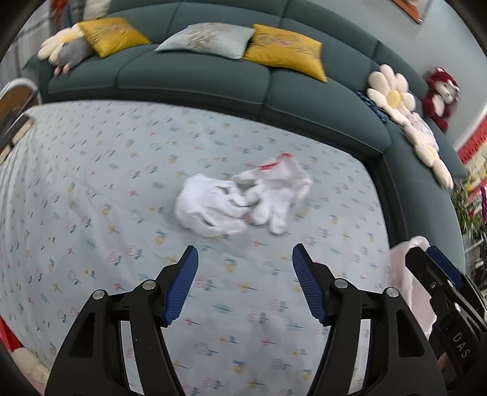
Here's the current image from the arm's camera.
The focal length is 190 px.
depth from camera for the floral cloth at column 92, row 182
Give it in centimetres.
Depth: 23 centimetres.
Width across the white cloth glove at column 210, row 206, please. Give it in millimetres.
It measures about 86 millimetres.
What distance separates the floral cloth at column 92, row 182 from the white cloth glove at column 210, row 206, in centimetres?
My estimate is 21 centimetres.
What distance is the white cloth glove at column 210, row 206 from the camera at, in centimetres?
Depth: 23 centimetres.
